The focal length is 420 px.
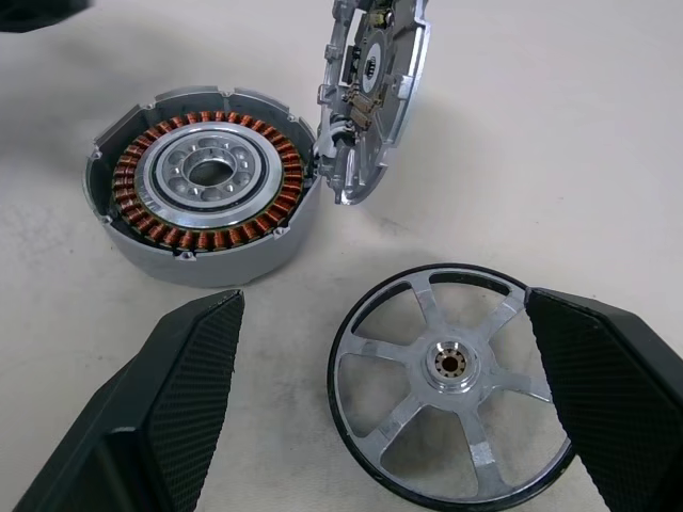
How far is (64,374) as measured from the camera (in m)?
0.15

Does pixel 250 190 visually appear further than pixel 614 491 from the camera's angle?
Yes

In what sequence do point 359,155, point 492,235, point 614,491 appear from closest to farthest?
1. point 614,491
2. point 359,155
3. point 492,235

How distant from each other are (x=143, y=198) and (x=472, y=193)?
0.14 metres

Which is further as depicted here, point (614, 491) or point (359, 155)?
point (359, 155)

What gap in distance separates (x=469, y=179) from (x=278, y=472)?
0.15 m

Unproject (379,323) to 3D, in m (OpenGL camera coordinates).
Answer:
(0.016, -0.026, -0.163)

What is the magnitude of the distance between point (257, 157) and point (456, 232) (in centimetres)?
9.2

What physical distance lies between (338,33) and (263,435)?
152mm

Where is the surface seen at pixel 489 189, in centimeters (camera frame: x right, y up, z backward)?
(7.3, 3.2, -20.1)

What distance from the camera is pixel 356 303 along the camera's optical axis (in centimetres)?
15.7

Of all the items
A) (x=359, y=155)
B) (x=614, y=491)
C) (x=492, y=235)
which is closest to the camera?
(x=614, y=491)

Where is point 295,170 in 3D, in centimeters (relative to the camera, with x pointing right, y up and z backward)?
(-1.8, 3.6, -17.9)

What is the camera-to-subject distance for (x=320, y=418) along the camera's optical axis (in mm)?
145

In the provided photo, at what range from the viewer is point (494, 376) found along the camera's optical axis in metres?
0.14

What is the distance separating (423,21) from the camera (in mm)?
105

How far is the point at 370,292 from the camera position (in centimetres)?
15.9

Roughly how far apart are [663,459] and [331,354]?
10.0cm

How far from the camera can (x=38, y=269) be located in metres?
0.17

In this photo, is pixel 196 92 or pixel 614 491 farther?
pixel 196 92

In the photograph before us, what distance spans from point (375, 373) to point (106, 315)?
0.340ft

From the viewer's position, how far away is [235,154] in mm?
178

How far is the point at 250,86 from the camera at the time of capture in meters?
0.23
